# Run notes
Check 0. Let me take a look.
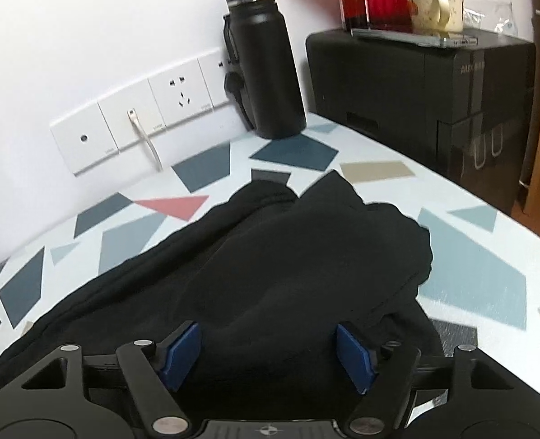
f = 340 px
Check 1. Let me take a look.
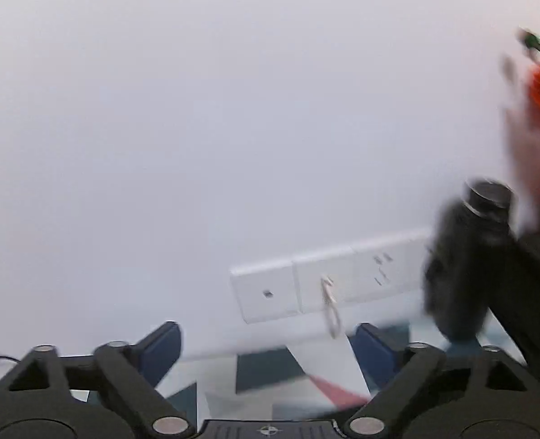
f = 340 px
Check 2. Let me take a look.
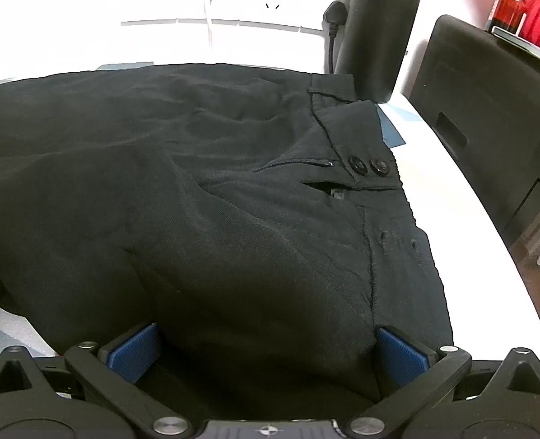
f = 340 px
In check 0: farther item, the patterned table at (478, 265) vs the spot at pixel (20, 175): The spot at pixel (20, 175).
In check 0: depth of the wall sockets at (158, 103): 483 millimetres.
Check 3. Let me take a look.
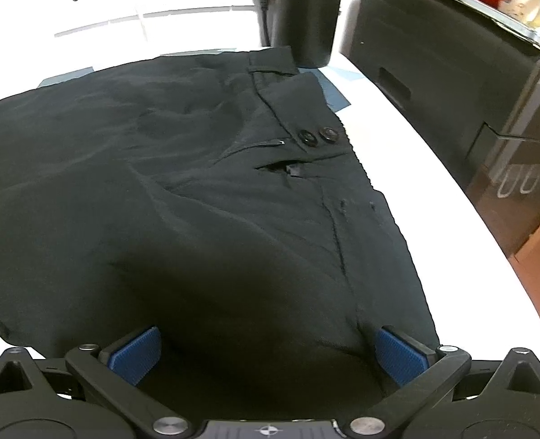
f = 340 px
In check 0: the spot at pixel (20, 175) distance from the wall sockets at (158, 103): 250 millimetres.
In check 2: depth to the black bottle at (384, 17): 319 millimetres.
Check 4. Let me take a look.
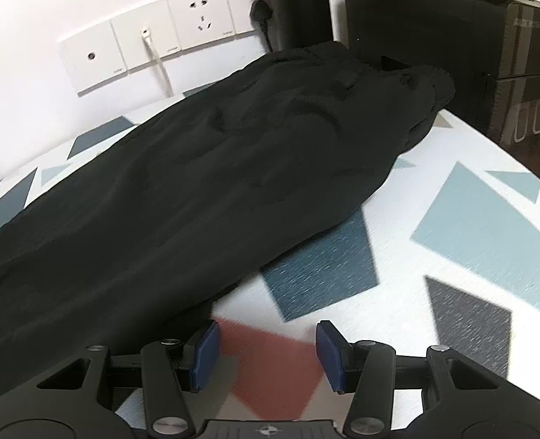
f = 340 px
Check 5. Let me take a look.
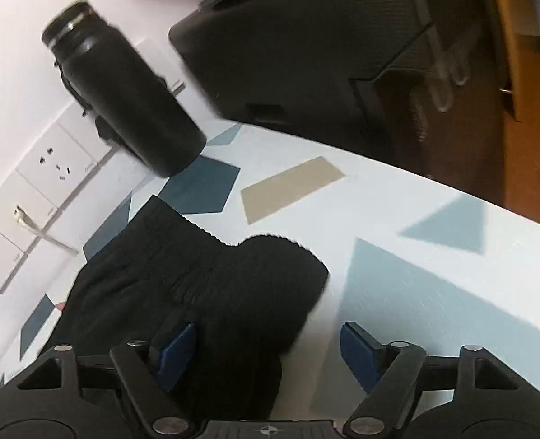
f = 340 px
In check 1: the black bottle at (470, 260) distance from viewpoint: 367 millimetres.
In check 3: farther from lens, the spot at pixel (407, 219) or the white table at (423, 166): The white table at (423, 166).
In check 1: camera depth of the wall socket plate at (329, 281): 450 millimetres.
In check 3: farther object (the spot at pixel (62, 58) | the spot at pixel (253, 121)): The spot at pixel (62, 58).
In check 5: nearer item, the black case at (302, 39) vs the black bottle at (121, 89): The black case.
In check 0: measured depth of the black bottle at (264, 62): 445 millimetres.
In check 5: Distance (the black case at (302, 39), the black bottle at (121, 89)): 208 millimetres.
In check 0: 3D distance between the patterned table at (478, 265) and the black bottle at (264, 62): 376 millimetres.
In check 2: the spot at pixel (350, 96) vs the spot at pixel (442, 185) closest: The spot at pixel (442, 185).
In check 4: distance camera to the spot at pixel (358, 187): 221 millimetres.
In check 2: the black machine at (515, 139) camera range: 252 millimetres.
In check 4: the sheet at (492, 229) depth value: 200 millimetres.
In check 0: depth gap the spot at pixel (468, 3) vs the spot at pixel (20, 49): 112 millimetres.
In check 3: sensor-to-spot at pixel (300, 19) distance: 353 millimetres.
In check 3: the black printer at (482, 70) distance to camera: 243 millimetres.
